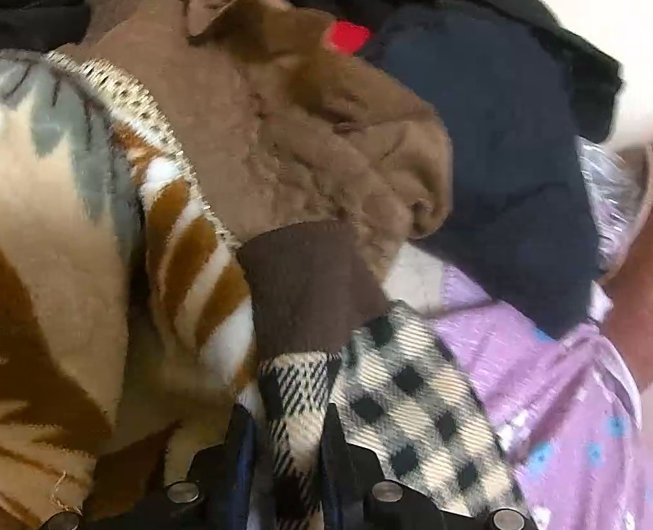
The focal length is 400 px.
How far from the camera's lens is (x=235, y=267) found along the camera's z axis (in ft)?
0.39

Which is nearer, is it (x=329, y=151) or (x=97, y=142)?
(x=97, y=142)

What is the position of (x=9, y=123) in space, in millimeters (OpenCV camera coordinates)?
(-89, -45, 82)

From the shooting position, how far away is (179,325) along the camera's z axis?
0.11 m

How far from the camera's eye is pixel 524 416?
19.1 centimetres

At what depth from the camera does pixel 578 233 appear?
0.739ft

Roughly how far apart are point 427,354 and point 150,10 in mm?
221

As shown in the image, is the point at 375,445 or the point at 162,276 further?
the point at 375,445

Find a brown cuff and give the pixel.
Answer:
(308, 289)

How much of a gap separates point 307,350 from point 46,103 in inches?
4.47

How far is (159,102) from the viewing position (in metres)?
0.14

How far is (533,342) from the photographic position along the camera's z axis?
0.22 meters

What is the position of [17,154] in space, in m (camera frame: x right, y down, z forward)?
(-0.084, -0.034, 0.082)

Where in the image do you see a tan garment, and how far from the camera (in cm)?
[290, 95], 17.3 cm

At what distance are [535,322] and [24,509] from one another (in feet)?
0.89

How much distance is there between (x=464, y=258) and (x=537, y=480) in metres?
0.14

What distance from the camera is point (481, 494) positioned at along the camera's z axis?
6.04 inches

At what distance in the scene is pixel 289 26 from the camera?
0.15m

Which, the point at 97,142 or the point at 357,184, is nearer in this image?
the point at 97,142
